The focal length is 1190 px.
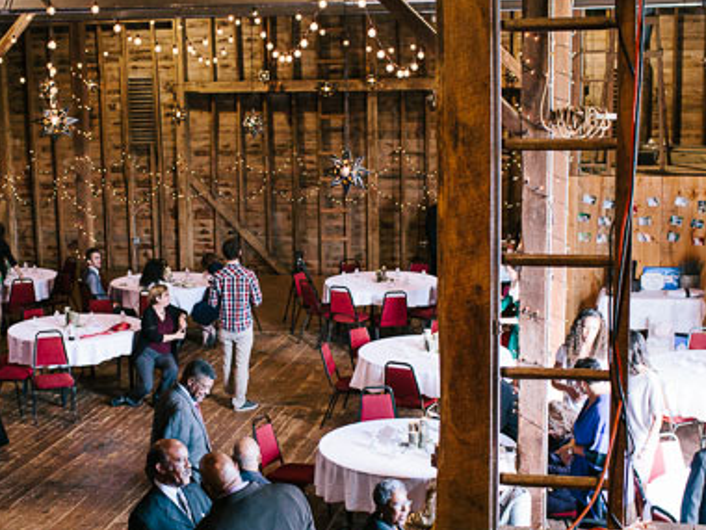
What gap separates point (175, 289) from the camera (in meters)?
13.4

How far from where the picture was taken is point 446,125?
374 cm

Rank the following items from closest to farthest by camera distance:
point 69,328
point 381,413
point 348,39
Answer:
point 381,413 < point 69,328 < point 348,39

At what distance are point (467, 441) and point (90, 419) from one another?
7.65 metres

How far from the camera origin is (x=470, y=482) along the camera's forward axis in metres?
3.91

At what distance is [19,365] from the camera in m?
11.0

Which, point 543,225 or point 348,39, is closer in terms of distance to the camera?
point 543,225

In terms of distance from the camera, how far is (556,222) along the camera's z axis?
31.3 ft

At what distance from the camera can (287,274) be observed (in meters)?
17.8

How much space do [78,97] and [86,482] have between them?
10002 millimetres

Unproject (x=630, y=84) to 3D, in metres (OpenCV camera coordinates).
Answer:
(0.86, -0.56, 3.79)

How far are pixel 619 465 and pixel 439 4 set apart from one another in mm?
1649

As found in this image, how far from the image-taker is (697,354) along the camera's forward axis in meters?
10.1

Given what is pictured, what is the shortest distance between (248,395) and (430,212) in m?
5.61

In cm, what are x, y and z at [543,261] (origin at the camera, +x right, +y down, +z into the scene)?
(60, -1, 382)

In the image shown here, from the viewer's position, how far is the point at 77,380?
12.4 m

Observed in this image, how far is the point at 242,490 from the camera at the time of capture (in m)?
4.57

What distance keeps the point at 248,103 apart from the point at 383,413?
9875mm

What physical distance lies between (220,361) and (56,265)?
650 centimetres

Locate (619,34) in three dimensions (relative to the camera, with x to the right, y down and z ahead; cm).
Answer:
(85, -73, 387)

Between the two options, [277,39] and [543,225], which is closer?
[543,225]

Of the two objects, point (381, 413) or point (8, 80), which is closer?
point (381, 413)

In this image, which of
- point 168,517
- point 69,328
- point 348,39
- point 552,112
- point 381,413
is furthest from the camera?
point 348,39
